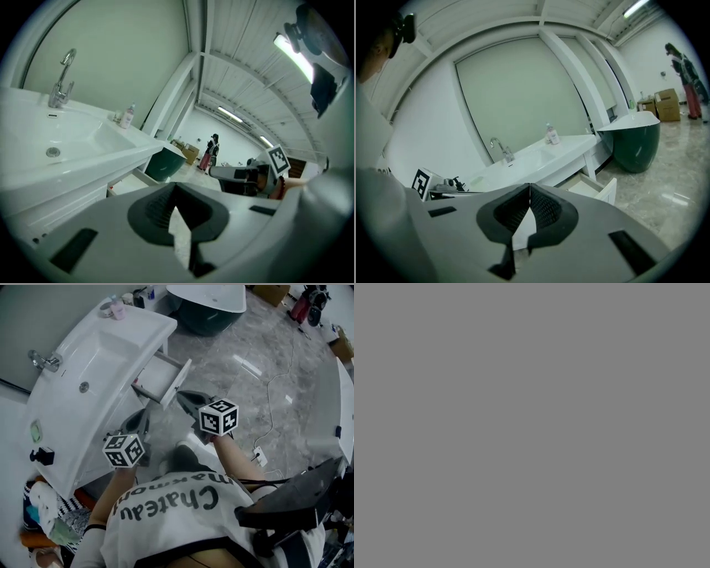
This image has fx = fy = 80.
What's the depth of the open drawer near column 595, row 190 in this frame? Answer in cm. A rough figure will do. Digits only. 35
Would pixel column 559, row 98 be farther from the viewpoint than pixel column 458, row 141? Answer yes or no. yes
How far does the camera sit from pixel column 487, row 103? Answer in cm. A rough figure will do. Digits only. 89
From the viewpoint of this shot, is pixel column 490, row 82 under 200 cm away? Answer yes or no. yes
